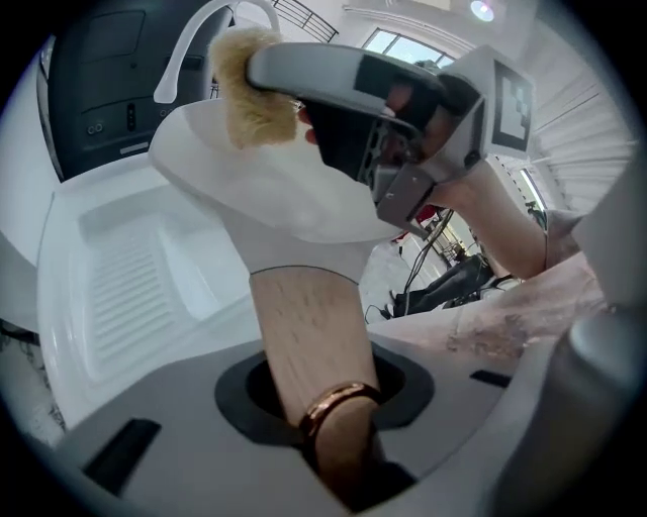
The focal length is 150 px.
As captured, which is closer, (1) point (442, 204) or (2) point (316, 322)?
(2) point (316, 322)

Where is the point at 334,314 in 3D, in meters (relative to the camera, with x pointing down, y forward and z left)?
(0.026, 0.067, -0.004)

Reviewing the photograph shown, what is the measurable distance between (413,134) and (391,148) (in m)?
0.017

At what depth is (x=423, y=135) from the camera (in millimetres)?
62

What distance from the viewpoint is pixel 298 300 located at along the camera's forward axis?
0.220ft

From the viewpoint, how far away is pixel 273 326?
0.200 ft

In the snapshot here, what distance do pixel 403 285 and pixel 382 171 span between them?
225.8cm

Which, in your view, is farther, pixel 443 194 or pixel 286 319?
pixel 443 194

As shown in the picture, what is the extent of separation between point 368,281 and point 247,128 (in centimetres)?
171.5

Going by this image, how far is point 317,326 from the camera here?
0.063 meters

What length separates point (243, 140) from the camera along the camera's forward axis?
0.237ft

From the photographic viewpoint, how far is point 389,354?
64 millimetres

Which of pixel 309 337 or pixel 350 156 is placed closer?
pixel 309 337

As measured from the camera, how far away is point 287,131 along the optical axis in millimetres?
85

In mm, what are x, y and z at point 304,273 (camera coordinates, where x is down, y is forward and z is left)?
(8, 73, 9)

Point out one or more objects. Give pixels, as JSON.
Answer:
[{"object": "copper-coloured ring", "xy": [340, 402]}]

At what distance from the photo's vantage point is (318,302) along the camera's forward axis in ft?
0.224

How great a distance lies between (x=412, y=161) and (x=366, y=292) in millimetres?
1593
